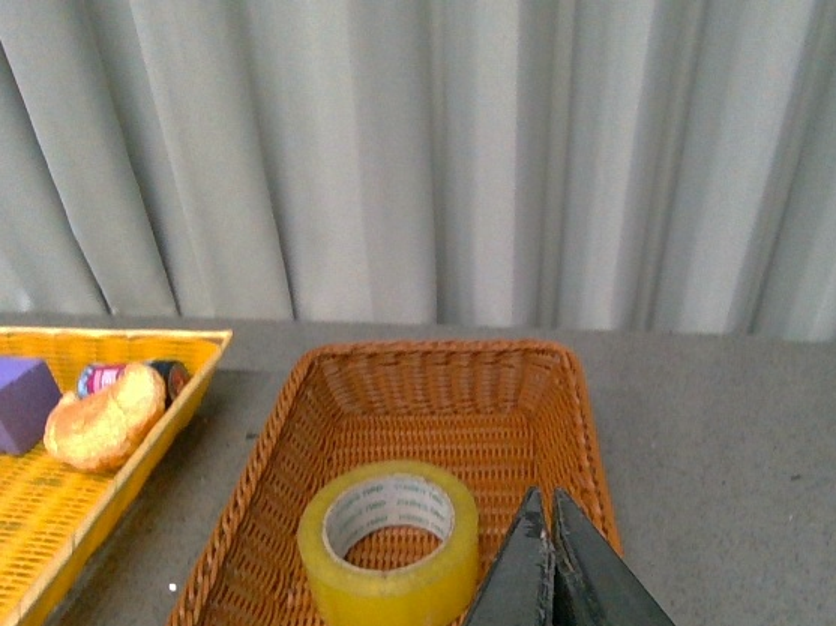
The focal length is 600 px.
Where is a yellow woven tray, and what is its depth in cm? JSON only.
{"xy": [57, 509], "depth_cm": 45.3}
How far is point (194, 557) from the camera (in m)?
0.423
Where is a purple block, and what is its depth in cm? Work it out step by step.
Location: (27, 386)
Opposite edges: (30, 359), (30, 448)
Size in the image = 448 - 359 = 89 px
Real size ≈ 7.6 cm
Depth = focal length · real size / size in the image = 600 · 7.6 / 89 = 51.2 cm
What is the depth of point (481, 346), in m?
0.530
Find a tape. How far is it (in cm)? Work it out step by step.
Location: (398, 607)
Opposite edges: (300, 553), (478, 553)
Size in the image = 478 - 300 = 178 px
Real size ≈ 10.3 cm
Depth = focal length · real size / size in the image = 600 · 10.3 / 178 = 34.7 cm
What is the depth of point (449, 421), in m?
0.530
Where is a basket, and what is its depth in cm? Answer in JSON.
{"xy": [488, 412], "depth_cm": 54.1}
